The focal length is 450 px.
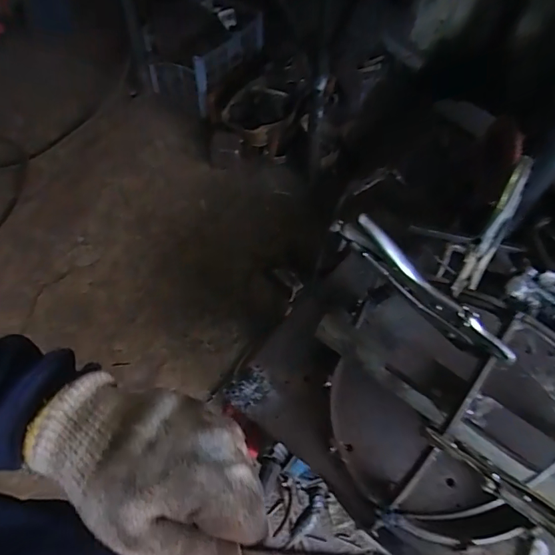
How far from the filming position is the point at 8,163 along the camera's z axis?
5.686 ft

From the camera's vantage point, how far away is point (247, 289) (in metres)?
1.503

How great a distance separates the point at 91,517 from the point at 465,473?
1.110 ft

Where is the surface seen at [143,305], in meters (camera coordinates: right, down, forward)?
(-0.437, 0.090, 1.462)

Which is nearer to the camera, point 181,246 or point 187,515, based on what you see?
point 187,515

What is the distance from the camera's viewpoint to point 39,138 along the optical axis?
1811 millimetres

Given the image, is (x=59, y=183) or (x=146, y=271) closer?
(x=146, y=271)

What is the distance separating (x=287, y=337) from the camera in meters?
0.492

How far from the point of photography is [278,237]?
5.290 feet

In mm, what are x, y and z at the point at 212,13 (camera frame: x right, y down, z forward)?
(-292, -1185, 2021)

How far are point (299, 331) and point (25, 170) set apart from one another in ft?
5.388

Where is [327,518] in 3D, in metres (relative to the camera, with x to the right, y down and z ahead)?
(0.129, 0.624, 1.163)

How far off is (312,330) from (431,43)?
7.429 feet

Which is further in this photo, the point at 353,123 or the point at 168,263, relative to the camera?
the point at 353,123

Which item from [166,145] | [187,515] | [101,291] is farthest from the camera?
[166,145]

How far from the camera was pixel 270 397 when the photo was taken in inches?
18.11

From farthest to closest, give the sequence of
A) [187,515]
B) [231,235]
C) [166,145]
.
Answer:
[166,145], [231,235], [187,515]

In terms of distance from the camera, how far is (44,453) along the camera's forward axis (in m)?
0.252

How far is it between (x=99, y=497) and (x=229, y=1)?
2.152m

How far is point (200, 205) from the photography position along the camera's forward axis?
168.3 cm

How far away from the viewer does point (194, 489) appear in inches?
9.62

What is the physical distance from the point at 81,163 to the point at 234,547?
1.812 meters

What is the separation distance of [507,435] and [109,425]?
304 millimetres
